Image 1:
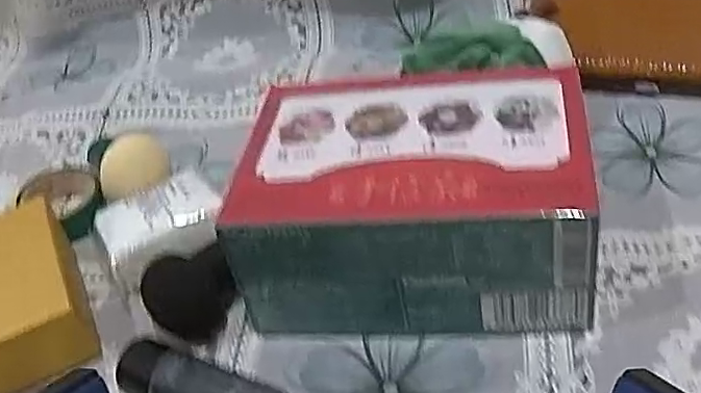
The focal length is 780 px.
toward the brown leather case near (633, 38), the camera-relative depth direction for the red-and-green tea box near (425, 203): farther
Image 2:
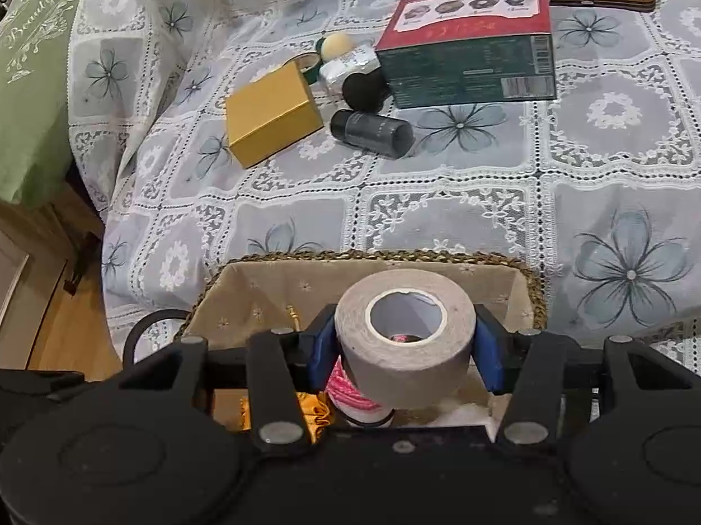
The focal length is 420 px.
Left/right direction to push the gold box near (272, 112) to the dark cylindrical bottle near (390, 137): right.
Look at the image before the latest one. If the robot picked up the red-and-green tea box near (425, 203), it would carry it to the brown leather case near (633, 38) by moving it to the right in the frame.
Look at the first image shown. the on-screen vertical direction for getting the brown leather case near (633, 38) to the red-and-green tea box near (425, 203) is down
